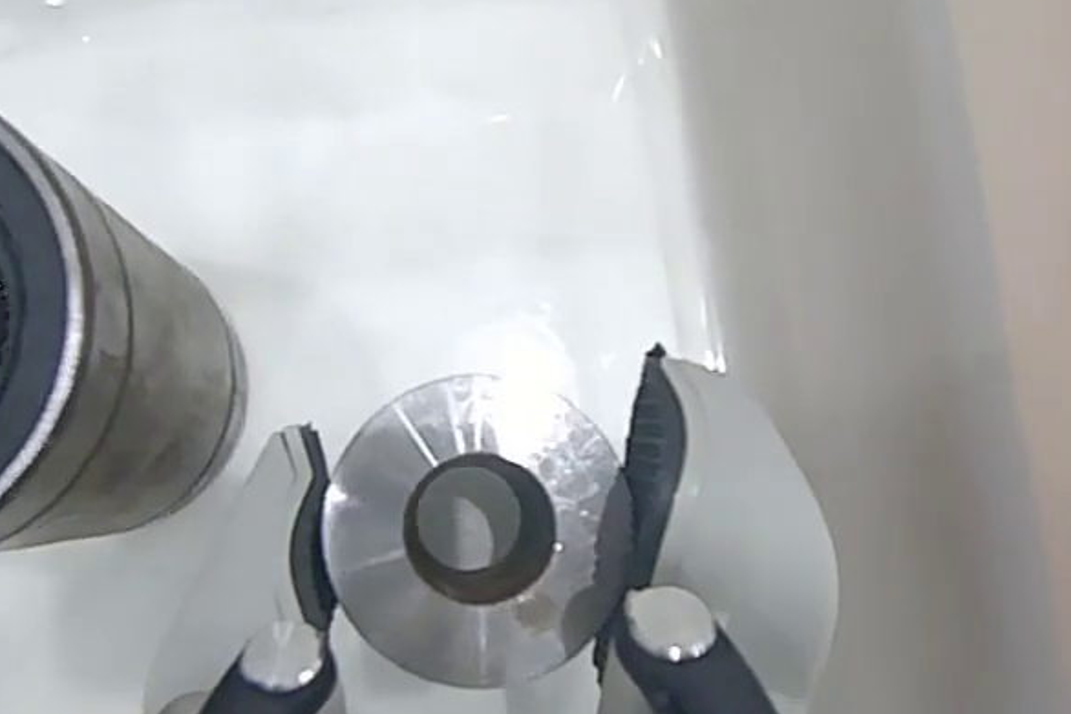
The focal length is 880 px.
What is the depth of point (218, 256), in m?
0.157
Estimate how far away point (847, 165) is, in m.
0.116
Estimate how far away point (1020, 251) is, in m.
0.084
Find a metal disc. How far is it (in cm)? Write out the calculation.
Position in the image: (457, 577)
Opposite edges: (477, 375), (477, 687)
Span in pixels = 687 - 375 = 312 px
Actual span: about 3.9 cm
Distance from the camera = focal length * actual span / span in pixels = 880 * 3.9 / 312 = 11.0 cm
